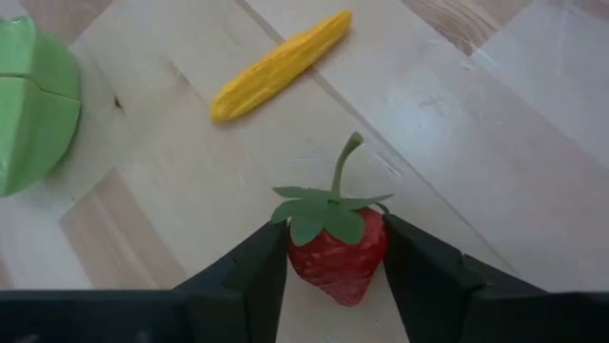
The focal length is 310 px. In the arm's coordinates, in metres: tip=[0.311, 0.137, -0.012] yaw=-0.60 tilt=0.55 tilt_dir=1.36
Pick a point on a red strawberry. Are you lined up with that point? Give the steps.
Red strawberry: at (335, 256)
Going straight down, the gripper lands at: (336, 226)
Offset right in the picture ≈ 0.002 m
Offset up in the picture ≈ -0.008 m
Picture right, in the arm's axes = (cos(yaw), sin(yaw)) = (cos(-0.60), sin(-0.60)) = (0.825, -0.565)
Picture up, in the arm's axes = (-sin(yaw), cos(yaw)) = (0.565, 0.825)
Move = offset right · picture right + offset up · picture up = 0.002 · (0.825, -0.565) + (-0.008) · (0.565, 0.825) = (-0.003, -0.008) m
Goal = tip + move = (0.311, 0.137) + (-0.003, -0.008) = (0.308, 0.129) m
Distance to move = √((-0.003)² + (-0.008)²) = 0.009 m
Lined up (within 0.02 m)? 0.009 < 0.02, so yes
